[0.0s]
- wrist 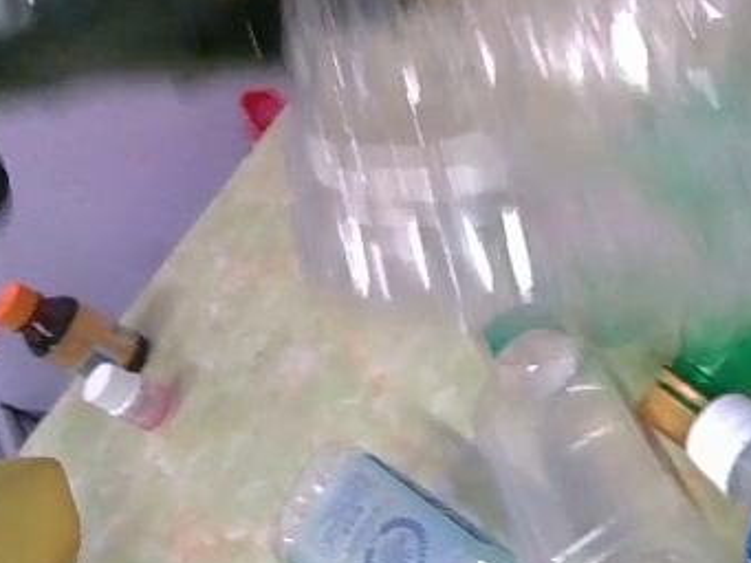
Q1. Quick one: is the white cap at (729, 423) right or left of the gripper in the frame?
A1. right

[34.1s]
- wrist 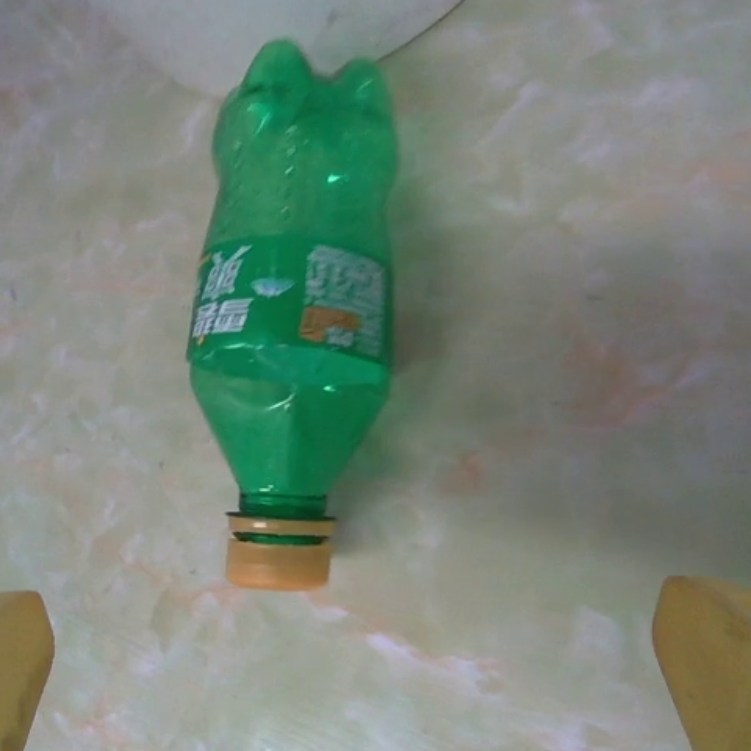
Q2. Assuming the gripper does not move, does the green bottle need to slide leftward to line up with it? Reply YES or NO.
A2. NO

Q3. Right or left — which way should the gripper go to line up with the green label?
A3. left

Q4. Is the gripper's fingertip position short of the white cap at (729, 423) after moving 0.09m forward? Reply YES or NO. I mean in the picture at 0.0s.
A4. YES

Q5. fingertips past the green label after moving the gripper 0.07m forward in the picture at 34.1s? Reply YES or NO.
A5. NO

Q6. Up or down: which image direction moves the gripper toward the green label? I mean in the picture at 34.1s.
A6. up

